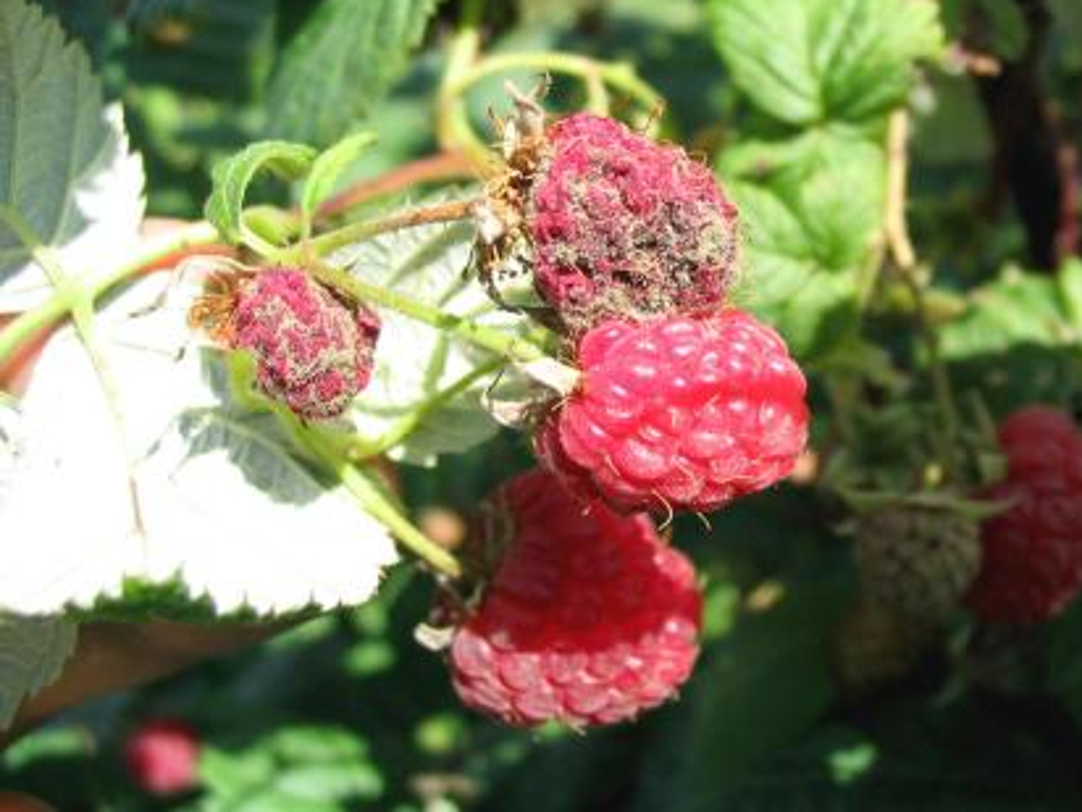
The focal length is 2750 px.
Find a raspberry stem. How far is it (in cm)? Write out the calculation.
Position in the image: (437, 319)
Opposite edges: (308, 266), (576, 374)
Span in pixels = √((576 - 308)² + (374 - 266)²) = 289 px
True span ≈ 2.4 cm
Distance = focal length × true span / span in pixels = 2750 × 2.4 / 289 = 22.8 cm
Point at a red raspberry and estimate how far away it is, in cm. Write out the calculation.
Position in the image: (681, 413)
Opposite edges: (537, 440), (804, 390)
Span in pixels = √((804 - 537)² + (440 - 390)²) = 272 px
True span ≈ 2.2 cm
Distance = focal length × true span / span in pixels = 2750 × 2.2 / 272 = 22.2 cm
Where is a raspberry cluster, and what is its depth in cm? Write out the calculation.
Position in the image: (618, 429)
Opposite edges: (576, 723), (665, 145)
Span in pixels = √((665 - 576)² + (723 - 145)²) = 585 px
True span ≈ 4.7 cm
Distance = focal length × true span / span in pixels = 2750 × 4.7 / 585 = 22.1 cm
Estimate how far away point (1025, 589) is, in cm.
27.9
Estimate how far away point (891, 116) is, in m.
0.289
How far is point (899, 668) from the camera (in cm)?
33.2
